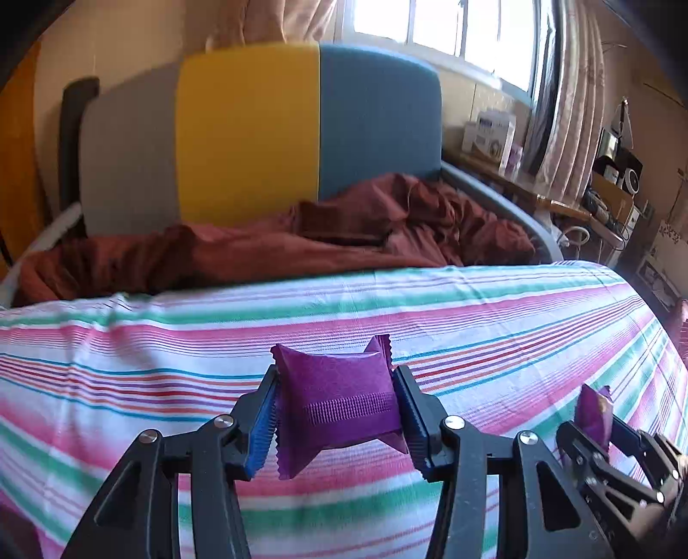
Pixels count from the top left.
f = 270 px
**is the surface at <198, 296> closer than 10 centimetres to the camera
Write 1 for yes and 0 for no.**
0

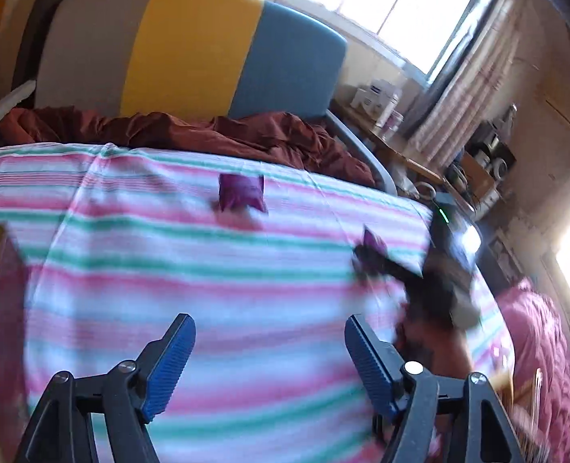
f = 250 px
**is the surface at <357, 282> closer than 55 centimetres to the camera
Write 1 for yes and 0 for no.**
1

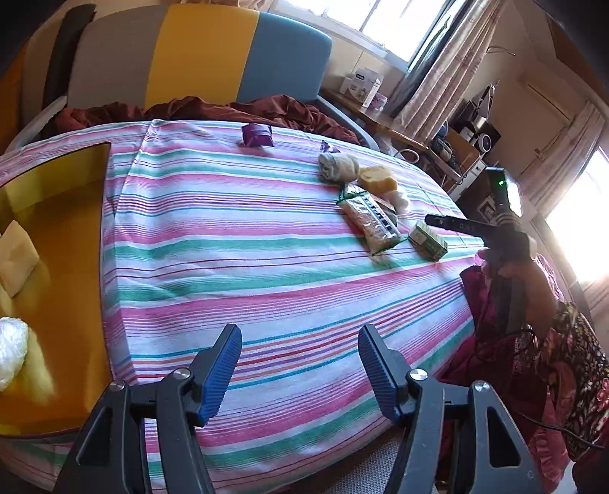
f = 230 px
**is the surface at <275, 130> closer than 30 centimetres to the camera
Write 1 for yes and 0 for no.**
0

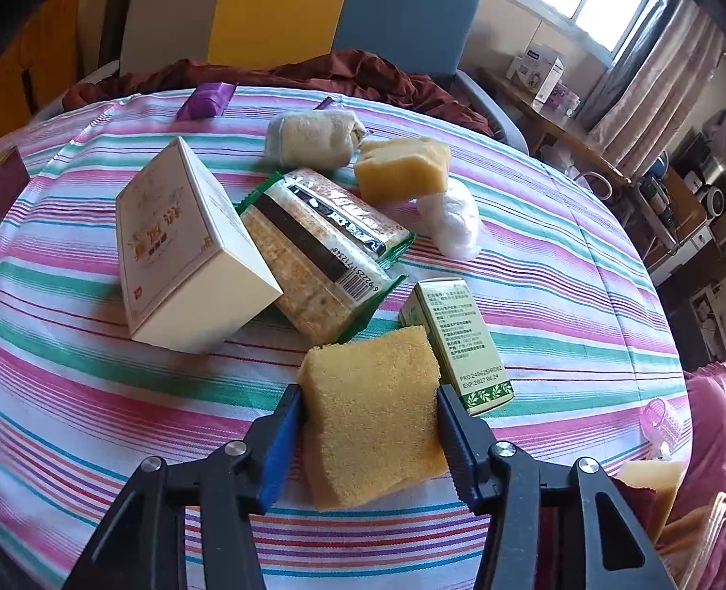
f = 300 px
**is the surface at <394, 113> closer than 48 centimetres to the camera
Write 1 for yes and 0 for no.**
1

